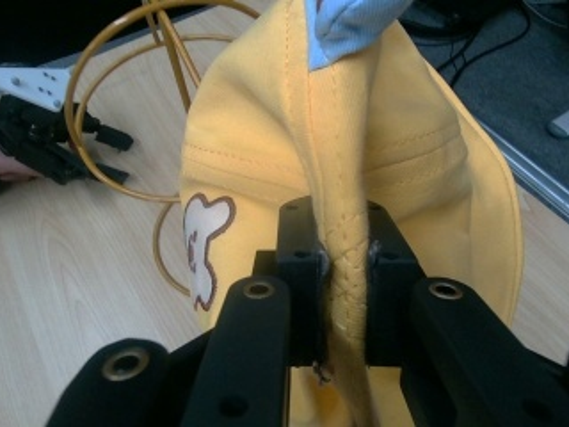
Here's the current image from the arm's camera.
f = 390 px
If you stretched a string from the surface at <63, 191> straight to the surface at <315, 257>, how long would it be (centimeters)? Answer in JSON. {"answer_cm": 47.6}
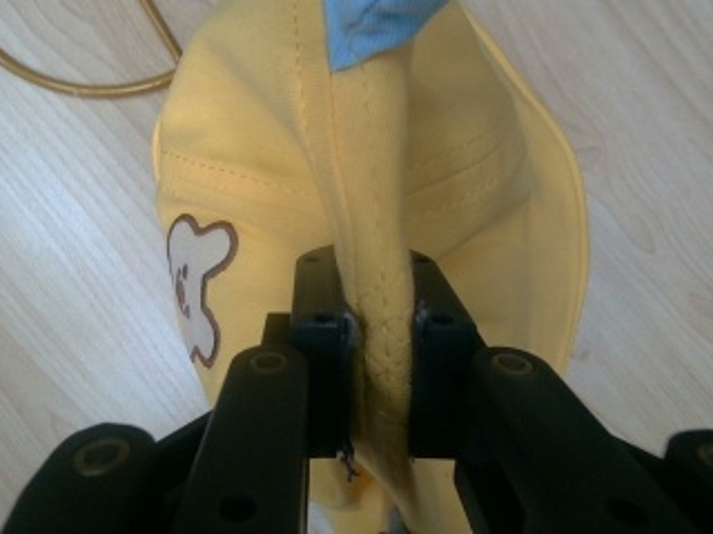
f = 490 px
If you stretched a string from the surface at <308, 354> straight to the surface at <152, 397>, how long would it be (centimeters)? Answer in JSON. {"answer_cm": 18.0}
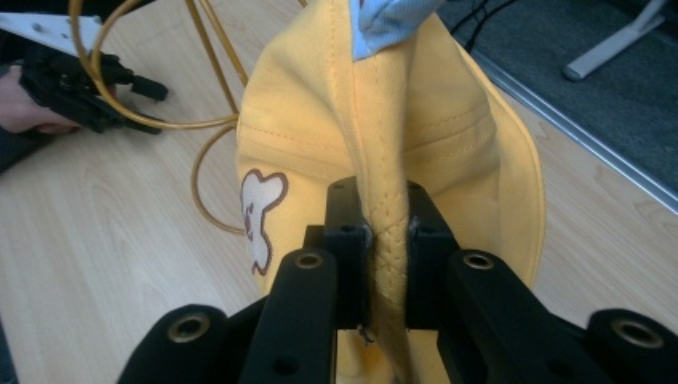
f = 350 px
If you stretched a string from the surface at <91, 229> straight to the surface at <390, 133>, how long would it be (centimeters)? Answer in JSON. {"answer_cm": 41.7}
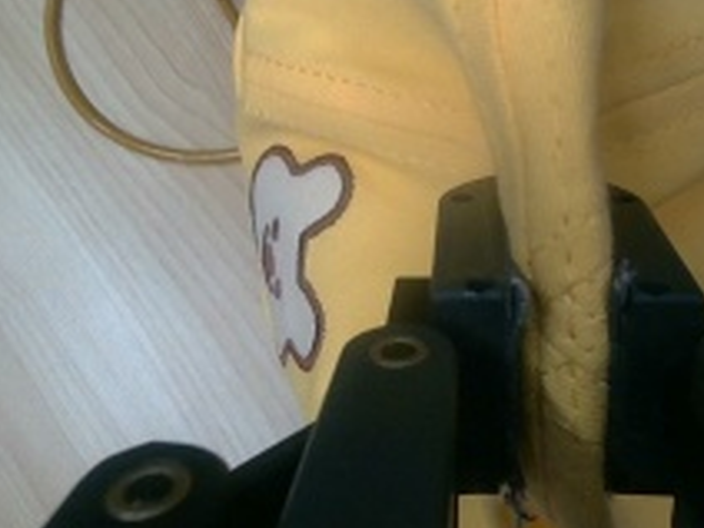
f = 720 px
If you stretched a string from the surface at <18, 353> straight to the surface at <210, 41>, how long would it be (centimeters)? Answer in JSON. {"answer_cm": 15.2}
